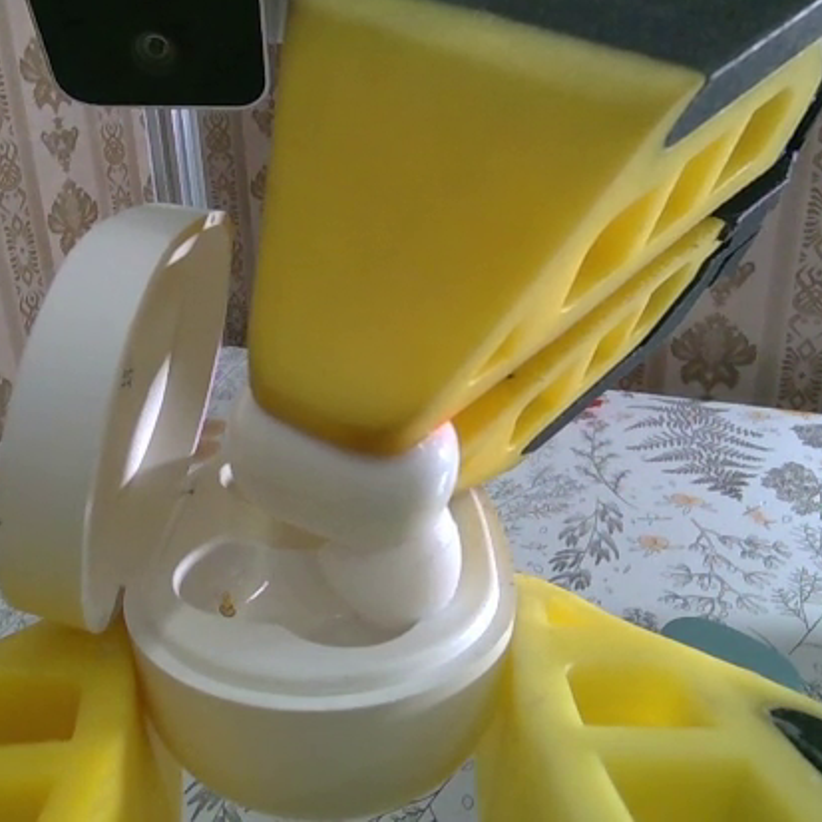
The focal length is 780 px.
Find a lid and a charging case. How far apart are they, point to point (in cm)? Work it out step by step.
Lid: at (110, 399), depth: about 6.1 cm
Charging case: at (303, 711), depth: about 6.2 cm
Offset in the image plane: about 2.9 cm
Depth offset = 6.2 - 6.1 = 0.1 cm
Distance = sqrt(offset in the image plane^2 + depth offset^2) = sqrt(2.9^2 + 0.1^2) = 2.9 cm
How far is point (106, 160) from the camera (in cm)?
77.0
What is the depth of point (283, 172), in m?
0.064
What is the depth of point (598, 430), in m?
0.608
